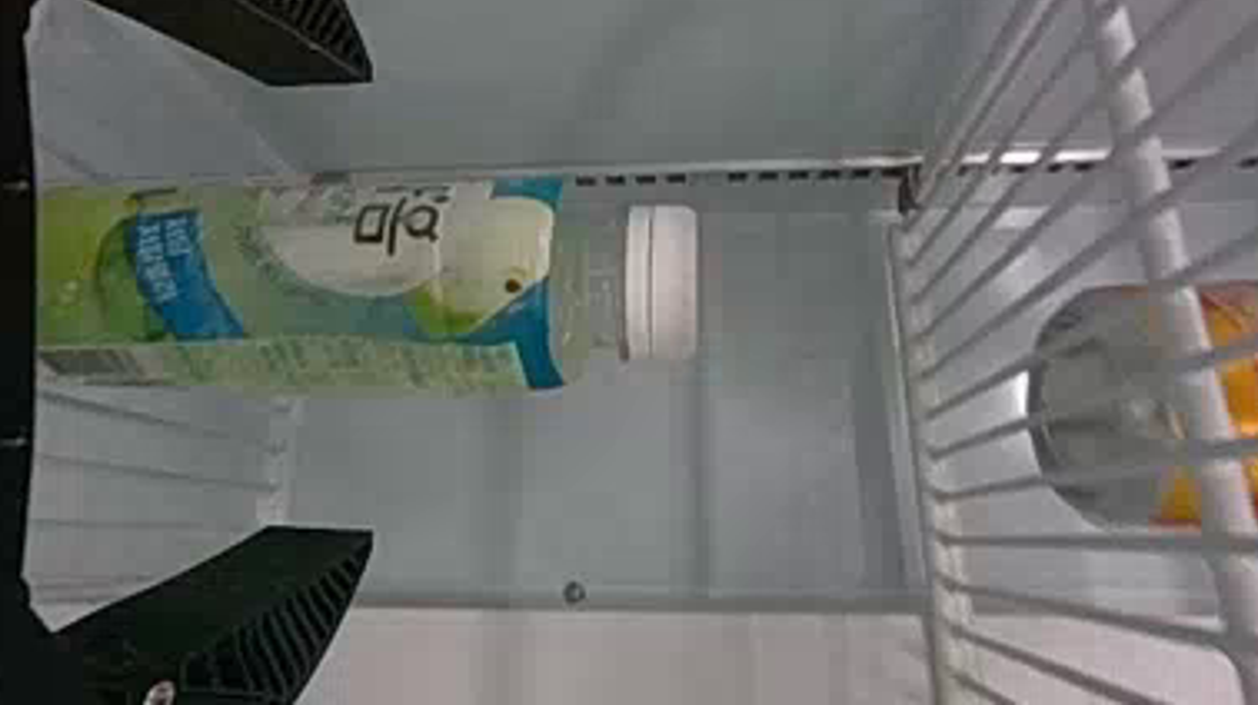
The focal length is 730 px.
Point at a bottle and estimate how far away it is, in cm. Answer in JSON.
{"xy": [434, 287], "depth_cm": 16.5}
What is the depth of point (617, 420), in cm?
34.1
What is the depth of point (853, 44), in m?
0.251
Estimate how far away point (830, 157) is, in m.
0.322
